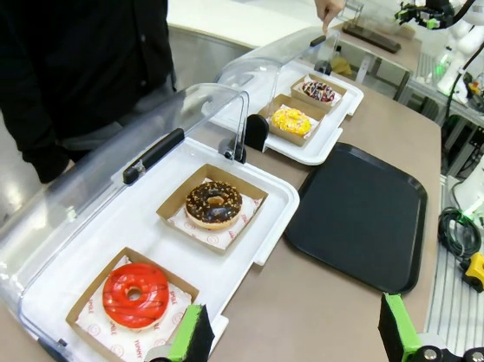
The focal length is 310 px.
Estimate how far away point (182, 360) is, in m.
0.097
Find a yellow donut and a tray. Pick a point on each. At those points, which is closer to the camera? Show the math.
Yellow donut: at (290, 120), depth: about 69.4 cm
Tray: at (357, 221), depth: about 59.0 cm
Compare the depths: 59.0 < 69.4
Closer to the camera: tray
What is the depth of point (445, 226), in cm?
81.3
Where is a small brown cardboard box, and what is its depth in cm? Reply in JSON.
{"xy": [134, 255], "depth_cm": 41.7}
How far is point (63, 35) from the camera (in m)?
0.383
